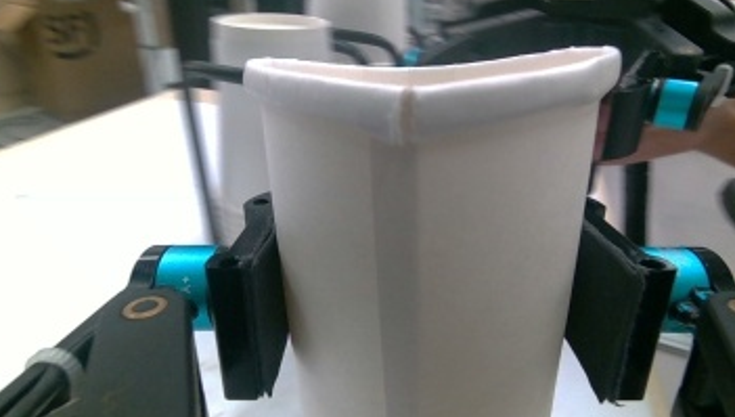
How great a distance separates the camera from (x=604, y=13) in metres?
0.195

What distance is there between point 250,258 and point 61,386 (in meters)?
0.031

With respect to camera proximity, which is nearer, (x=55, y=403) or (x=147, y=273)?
(x=55, y=403)

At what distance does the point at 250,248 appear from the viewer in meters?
0.079

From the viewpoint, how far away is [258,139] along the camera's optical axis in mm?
219

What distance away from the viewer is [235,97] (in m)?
0.215

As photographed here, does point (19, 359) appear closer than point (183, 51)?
Yes

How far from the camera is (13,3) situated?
217.4cm

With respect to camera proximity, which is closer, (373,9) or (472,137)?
(472,137)

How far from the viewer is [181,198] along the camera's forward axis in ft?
1.180

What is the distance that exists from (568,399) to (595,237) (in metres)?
0.162

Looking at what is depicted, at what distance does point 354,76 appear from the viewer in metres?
0.056

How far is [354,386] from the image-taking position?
0.254 ft

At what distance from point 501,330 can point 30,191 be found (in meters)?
0.406

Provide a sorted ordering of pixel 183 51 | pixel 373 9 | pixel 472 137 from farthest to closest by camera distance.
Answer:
pixel 183 51 > pixel 373 9 > pixel 472 137

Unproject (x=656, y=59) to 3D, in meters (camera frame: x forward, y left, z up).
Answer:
(0.162, -0.105, 0.054)

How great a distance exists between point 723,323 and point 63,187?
426 millimetres

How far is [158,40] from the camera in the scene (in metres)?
2.054

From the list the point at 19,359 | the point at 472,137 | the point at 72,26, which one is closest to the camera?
the point at 472,137

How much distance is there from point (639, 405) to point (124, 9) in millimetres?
2713

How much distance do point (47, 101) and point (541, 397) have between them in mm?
2830

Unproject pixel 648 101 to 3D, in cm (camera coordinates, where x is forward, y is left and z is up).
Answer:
(15.1, -9.5, 3.6)

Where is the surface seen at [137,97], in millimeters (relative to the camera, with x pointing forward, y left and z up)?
(2487, 1243, 599)
